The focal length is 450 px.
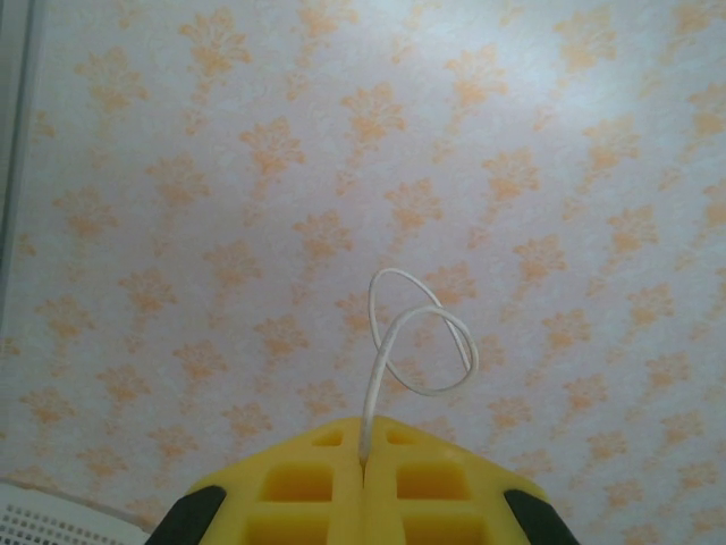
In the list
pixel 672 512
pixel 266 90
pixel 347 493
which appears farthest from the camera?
pixel 672 512

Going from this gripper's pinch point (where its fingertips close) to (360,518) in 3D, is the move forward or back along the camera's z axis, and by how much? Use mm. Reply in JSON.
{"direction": "back", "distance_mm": 35}

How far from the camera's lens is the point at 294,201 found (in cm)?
42.2

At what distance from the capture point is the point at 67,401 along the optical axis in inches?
19.75

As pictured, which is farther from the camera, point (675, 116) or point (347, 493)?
point (675, 116)

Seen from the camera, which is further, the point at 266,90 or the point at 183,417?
the point at 183,417

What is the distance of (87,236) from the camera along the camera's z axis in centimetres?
42.8

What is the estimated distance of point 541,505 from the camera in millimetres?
60

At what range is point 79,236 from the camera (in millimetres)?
428

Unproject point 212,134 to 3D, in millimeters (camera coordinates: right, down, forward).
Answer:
(-129, -123, 395)

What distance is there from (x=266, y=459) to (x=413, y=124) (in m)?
0.370

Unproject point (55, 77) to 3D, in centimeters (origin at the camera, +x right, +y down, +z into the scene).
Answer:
(-25.5, -16.5, 37.3)

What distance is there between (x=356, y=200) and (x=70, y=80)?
0.867ft

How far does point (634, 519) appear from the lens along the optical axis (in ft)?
1.992

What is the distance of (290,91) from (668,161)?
35.8cm

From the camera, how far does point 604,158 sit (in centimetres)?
41.5

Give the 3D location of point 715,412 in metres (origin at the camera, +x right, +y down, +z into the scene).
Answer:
(0.436, 0.170, 0.539)

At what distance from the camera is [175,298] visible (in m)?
0.456

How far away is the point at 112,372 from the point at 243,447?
0.566ft

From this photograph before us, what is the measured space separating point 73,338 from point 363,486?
0.508m

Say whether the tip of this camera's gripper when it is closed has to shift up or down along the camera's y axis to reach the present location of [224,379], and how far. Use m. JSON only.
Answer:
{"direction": "down", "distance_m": 0.084}

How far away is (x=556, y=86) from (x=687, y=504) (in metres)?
0.588

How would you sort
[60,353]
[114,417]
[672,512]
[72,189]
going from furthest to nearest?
[672,512] > [114,417] > [60,353] > [72,189]

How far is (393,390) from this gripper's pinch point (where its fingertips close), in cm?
43.0

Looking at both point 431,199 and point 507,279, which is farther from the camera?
point 507,279

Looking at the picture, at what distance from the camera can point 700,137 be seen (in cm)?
41.0

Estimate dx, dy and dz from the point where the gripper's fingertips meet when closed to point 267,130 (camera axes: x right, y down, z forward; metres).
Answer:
(-0.081, -0.162, 0.302)
